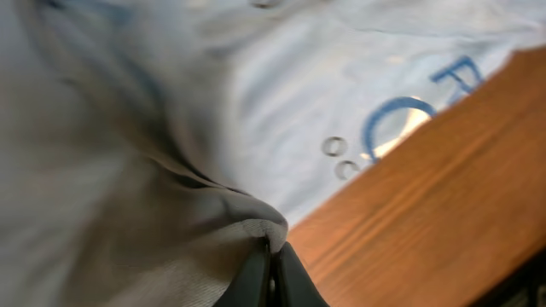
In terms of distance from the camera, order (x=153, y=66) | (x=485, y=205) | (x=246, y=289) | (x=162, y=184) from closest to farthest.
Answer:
(x=246, y=289), (x=153, y=66), (x=162, y=184), (x=485, y=205)

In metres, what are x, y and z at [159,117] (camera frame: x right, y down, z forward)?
(-0.059, -0.019, 0.143)

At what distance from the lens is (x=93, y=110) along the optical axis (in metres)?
0.134

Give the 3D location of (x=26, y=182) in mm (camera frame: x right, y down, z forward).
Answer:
(-120, 14, 133)

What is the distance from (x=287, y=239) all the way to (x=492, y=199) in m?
0.214

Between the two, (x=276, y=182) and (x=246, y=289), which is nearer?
(x=246, y=289)

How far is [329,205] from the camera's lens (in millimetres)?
203

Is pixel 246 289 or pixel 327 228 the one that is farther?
pixel 327 228

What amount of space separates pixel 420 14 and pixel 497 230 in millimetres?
258

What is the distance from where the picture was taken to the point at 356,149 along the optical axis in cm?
18.8

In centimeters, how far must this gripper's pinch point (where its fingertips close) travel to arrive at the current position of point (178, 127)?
8.6

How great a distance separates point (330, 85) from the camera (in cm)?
16.4

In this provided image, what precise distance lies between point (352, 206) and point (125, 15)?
18.5cm

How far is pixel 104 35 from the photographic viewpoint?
12.6cm

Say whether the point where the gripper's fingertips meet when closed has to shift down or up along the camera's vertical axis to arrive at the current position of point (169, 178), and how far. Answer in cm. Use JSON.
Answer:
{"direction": "up", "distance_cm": 2.0}

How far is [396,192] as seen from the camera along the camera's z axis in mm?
221

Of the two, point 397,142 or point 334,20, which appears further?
point 397,142

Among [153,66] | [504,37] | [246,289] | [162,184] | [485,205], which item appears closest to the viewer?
[246,289]

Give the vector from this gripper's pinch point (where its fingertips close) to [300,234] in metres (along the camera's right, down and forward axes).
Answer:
(0.021, 0.025, 0.107)

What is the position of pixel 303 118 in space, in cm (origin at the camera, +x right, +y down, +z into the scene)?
(1.8, -2.2, 16.7)

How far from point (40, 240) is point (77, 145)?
0.184ft

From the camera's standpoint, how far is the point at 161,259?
0.545ft

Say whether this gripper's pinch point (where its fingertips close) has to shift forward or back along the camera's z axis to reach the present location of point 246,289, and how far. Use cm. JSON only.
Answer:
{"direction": "back", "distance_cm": 3.5}

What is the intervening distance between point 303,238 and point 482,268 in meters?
0.234

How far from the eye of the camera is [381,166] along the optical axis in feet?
0.683

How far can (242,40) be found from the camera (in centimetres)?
14.0
